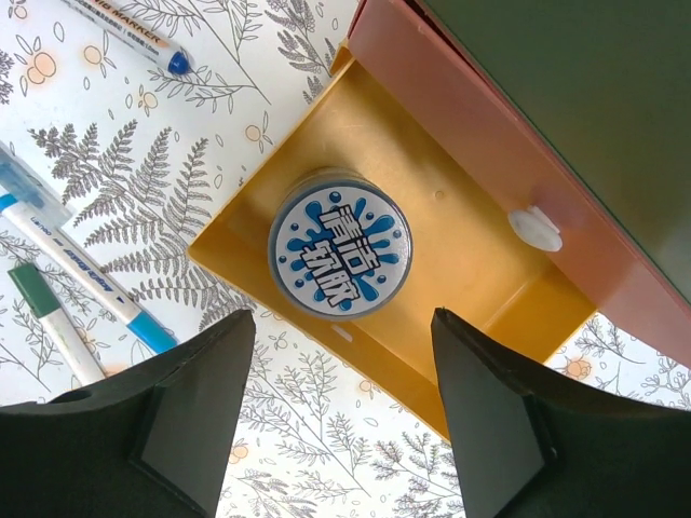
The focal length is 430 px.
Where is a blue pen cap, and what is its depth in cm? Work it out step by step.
Pixel: (23, 183)
Endpoints: (17, 199), (38, 178)
Size in the image = √((38 − 17)² + (199 − 178)²) = 30 px
True size ≈ 1.5 cm
Distance = focal length × true size ÷ size in the image = 430 × 1.5 ÷ 30 = 21.5 cm
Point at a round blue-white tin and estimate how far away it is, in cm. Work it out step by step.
Pixel: (339, 236)
Endpoints: (281, 208), (398, 289)
Size in the image = √((398 − 281)² + (289 − 208)²) = 142 px
True size ≈ 6.4 cm
Distance = focal length × true size ÷ size in the image = 430 × 6.4 ÷ 142 = 19.4 cm
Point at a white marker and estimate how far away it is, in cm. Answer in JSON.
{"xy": [154, 45], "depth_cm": 20.9}
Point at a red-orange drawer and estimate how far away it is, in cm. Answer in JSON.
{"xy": [457, 105], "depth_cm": 12.5}
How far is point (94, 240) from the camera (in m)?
0.240
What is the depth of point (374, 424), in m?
0.298
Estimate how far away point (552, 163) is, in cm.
11.0
